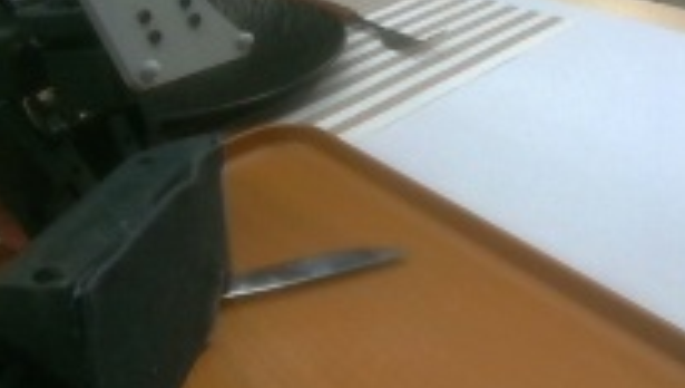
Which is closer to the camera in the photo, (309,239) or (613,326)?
(613,326)

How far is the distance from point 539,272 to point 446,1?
363 mm

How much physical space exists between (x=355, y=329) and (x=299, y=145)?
0.508ft

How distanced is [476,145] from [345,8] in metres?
0.228

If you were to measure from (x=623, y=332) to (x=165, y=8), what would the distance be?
21.5 cm

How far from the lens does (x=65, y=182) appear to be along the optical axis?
268mm

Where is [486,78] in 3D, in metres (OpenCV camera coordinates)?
(0.101, -0.080, 0.494)

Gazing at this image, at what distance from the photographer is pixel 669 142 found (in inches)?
15.98

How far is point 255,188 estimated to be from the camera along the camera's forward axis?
1.329ft

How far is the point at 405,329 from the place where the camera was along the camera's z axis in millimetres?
308

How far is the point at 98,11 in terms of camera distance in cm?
22.3

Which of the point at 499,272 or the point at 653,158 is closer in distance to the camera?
the point at 499,272

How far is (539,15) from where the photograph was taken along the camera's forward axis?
0.578 metres

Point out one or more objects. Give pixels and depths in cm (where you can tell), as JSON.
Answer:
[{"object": "blade", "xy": [315, 269], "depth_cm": 33.9}, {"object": "dark grey round plate", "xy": [265, 51]}]

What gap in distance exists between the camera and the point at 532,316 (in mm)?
306

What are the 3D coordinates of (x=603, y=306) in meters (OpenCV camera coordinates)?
(0.110, 0.047, 0.300)

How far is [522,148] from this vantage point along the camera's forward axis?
416 millimetres

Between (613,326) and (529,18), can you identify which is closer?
(613,326)
